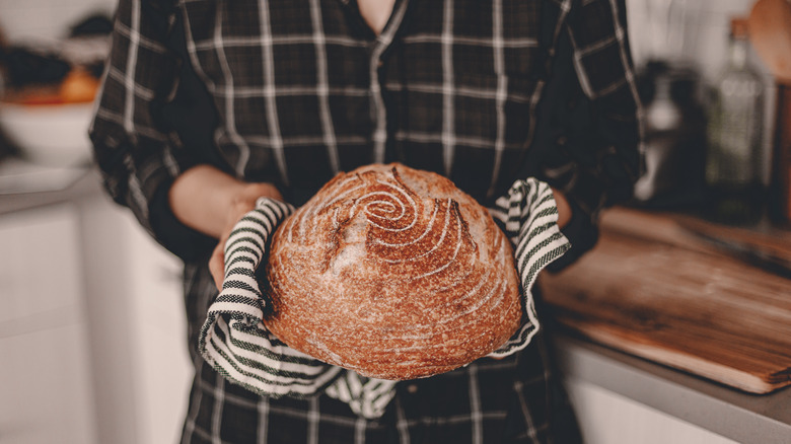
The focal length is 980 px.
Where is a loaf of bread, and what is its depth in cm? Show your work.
Position in the image: (393, 276)
Endpoints: (268, 264), (517, 288)
Apparent size = sqrt((517 - 268)^2 + (288 - 264)^2) = 250 px
Real size ≈ 20.8 cm
Depth = focal length * real size / apparent size = 980 * 20.8 / 250 = 81.5 cm
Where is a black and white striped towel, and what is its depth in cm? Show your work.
Position in the image: (314, 376)
Endpoints: (199, 349), (564, 239)
Apparent size = sqrt((564 - 199)^2 + (349 - 239)^2) = 381 px
Real size ≈ 33.2 cm
Depth = focal length * real size / apparent size = 980 * 33.2 / 381 = 85.4 cm
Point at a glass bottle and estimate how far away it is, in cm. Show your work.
Position in the image: (736, 136)
Endpoints: (732, 223), (740, 18)
Apparent size = sqrt((740 - 732)^2 + (223 - 18)^2) = 205 px
Real size ≈ 30.2 cm
Depth = focal length * real size / apparent size = 980 * 30.2 / 205 = 144.4 cm
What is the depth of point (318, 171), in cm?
104.4
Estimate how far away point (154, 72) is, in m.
1.028
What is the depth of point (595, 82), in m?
1.018
